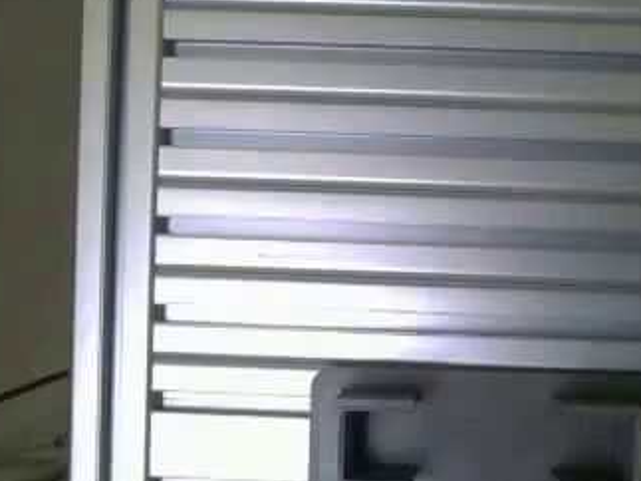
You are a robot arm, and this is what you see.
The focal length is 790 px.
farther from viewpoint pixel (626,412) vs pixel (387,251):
pixel (387,251)
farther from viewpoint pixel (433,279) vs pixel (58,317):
pixel (58,317)
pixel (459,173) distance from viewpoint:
0.35 metres
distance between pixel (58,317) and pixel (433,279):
1.00 metres
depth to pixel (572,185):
0.35 metres
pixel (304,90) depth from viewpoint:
0.37 metres
